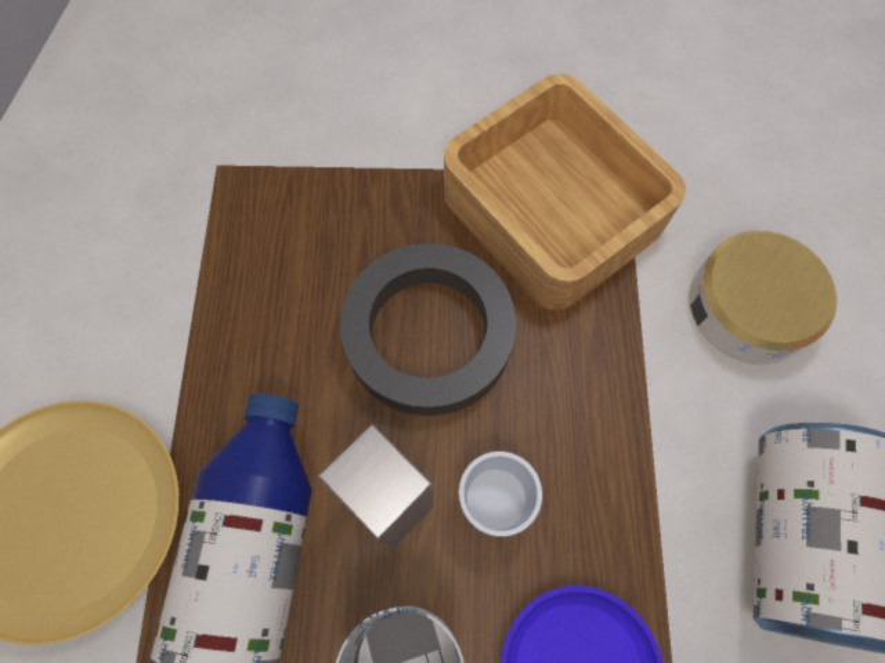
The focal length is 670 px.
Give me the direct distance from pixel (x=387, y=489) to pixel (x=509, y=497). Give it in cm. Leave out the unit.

11.5

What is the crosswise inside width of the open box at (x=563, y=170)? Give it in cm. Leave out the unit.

9.9

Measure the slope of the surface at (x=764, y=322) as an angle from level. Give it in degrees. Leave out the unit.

0

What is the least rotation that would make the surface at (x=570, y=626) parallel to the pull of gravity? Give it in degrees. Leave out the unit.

90

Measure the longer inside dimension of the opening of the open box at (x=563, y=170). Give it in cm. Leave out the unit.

11.3

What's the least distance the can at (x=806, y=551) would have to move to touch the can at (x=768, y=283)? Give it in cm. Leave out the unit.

5.2

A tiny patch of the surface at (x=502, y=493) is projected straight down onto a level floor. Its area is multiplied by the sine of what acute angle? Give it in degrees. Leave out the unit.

90

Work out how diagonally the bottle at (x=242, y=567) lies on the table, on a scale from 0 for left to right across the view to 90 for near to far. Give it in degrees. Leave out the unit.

83

